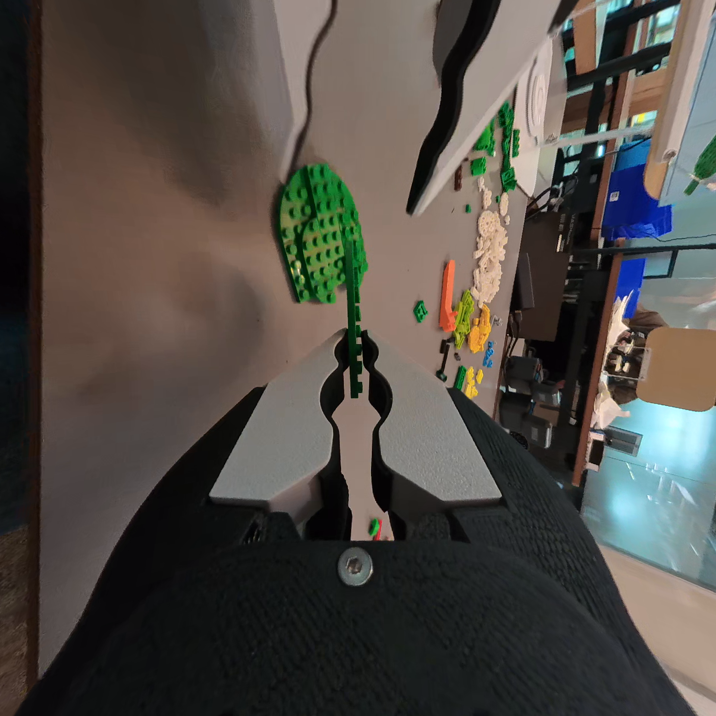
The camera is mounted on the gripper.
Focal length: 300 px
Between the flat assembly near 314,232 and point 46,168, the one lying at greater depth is the flat assembly near 314,232.
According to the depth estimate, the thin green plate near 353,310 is 0.122 m from the camera.
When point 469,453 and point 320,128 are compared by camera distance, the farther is point 320,128.
